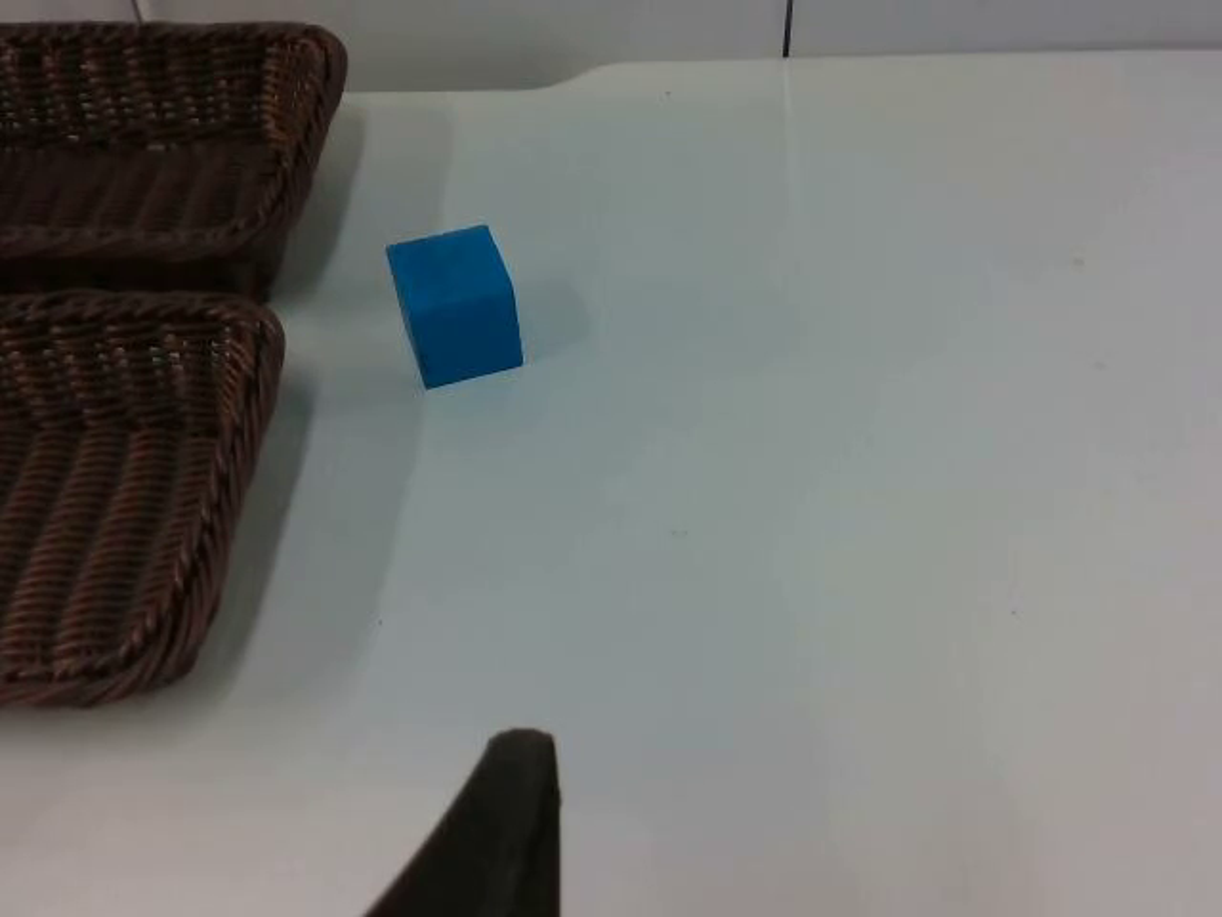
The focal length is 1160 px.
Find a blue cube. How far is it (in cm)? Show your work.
Position in the image: (451, 277)
Opposite edges: (441, 236), (475, 375)
Apparent size = sqrt((475 - 441)**2 + (375 - 236)**2) = 143 px
Physical size ~ 6.6 cm
Depth = focal length * physical size / apparent size = 1160 * 6.6 / 143 = 53.5 cm
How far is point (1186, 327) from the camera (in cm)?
55.6
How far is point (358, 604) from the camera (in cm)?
47.0
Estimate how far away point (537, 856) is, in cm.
9.0
